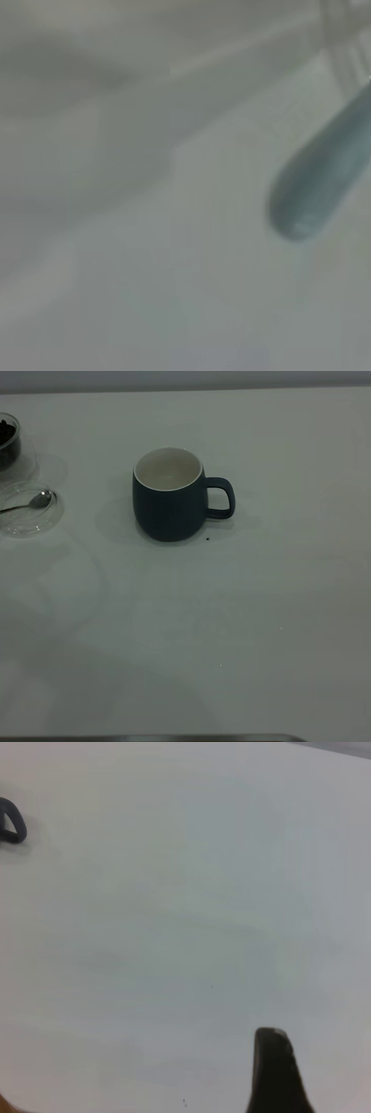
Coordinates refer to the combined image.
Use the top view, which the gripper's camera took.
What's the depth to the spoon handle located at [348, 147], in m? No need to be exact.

approx. 0.19 m

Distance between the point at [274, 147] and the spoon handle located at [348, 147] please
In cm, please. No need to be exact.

approx. 6 cm

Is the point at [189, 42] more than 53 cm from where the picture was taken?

nope

